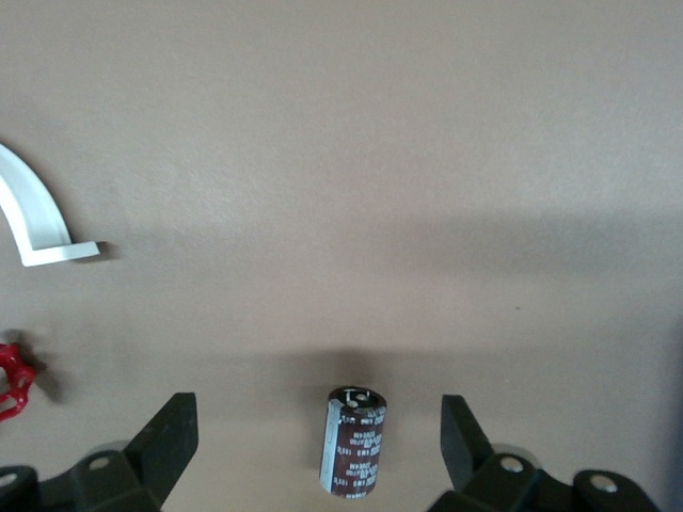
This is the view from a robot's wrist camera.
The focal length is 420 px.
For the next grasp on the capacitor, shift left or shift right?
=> Right
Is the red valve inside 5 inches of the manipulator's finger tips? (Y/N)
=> N
